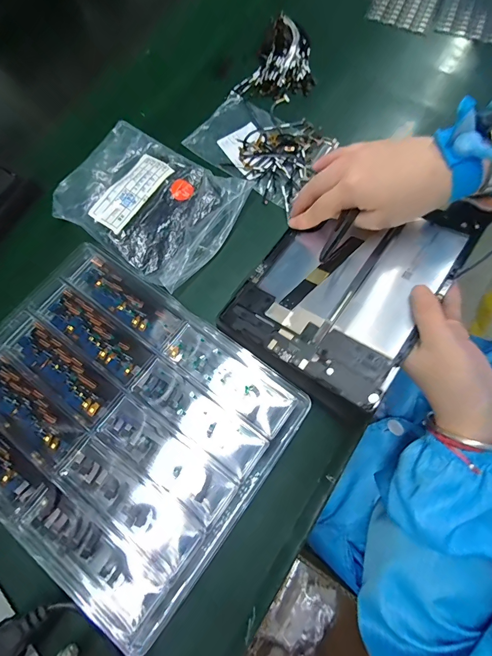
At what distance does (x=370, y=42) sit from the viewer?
426 millimetres

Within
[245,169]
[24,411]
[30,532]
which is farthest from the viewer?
[245,169]

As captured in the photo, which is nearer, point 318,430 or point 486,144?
point 486,144

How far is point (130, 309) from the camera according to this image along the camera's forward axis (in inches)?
12.63

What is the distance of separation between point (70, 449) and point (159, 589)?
0.421ft

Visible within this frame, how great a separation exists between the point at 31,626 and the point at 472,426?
337 millimetres

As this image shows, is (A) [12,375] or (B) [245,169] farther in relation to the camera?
(B) [245,169]

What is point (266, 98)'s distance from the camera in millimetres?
405

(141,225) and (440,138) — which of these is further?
(141,225)

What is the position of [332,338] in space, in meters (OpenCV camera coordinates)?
(0.069, 0.009, 0.261)

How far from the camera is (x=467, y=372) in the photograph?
0.229 meters

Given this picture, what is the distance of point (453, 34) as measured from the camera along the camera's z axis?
0.431 metres

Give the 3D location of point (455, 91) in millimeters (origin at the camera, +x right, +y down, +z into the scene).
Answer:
(262, -296, 408)

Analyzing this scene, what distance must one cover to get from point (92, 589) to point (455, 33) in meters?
0.726

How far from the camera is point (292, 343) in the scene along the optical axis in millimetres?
266

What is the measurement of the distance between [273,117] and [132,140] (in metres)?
0.169

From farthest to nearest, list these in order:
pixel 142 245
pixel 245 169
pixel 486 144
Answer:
pixel 245 169
pixel 142 245
pixel 486 144

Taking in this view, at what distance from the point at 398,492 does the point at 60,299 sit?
35.1 cm

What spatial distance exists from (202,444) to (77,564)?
0.126 m

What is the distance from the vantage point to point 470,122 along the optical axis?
8.69 inches

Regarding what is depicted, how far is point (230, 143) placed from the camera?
385mm

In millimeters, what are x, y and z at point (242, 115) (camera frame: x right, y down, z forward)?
(-5, -259, 397)

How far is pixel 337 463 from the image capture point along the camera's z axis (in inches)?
11.25
